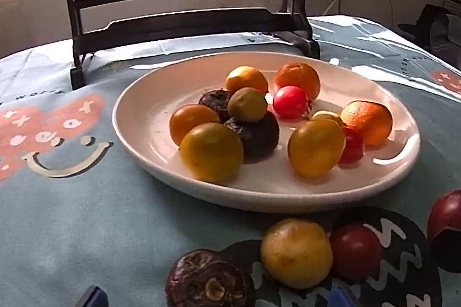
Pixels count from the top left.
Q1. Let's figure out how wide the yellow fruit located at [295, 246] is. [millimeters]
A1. 36mm

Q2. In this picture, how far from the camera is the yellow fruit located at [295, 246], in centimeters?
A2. 15.0cm

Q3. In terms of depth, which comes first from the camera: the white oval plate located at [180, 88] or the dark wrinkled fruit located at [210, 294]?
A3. the dark wrinkled fruit

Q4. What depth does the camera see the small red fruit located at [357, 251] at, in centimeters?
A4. 15.7cm

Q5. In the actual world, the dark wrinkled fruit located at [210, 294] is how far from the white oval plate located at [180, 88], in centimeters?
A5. 23.6cm

